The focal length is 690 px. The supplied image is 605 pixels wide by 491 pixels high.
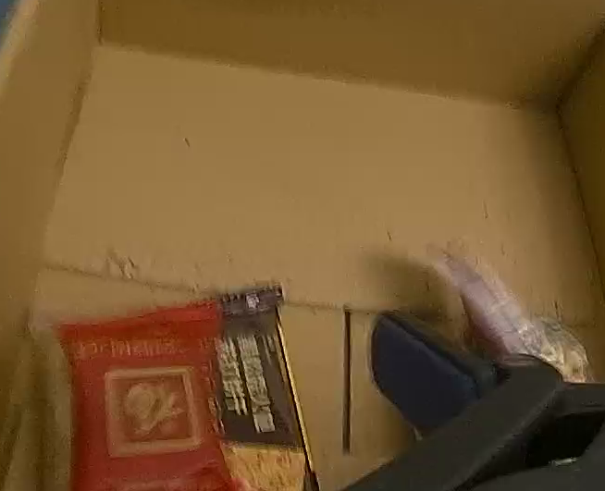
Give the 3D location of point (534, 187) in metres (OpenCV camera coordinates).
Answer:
(0.120, -0.026, 0.340)

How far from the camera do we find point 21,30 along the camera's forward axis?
0.20 m

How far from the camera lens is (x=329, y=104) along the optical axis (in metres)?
0.34

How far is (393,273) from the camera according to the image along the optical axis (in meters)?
0.30

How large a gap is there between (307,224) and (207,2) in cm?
11.5

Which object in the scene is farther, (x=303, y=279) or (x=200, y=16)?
(x=200, y=16)

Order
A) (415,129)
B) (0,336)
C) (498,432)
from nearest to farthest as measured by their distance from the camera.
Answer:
(498,432), (0,336), (415,129)

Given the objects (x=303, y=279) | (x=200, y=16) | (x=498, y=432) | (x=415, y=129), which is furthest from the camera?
(x=415, y=129)

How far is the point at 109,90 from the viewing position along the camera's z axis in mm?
317

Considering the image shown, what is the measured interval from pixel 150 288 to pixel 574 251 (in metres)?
0.20

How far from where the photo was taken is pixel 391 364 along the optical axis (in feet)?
0.44

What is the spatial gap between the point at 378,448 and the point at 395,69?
18.8cm

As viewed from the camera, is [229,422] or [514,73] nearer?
[229,422]

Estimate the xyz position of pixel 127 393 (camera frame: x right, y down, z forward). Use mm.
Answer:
(-55, 49, 217)

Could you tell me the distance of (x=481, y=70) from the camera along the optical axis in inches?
13.55

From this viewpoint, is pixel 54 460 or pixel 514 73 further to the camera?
pixel 514 73

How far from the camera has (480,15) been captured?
0.31m

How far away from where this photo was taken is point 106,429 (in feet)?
0.69

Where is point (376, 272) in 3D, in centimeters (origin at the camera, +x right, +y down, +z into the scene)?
(3.2, 1.2, 30.1)

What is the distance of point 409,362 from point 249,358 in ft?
0.43

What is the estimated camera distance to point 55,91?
0.26m

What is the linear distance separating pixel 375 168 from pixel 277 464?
0.15m
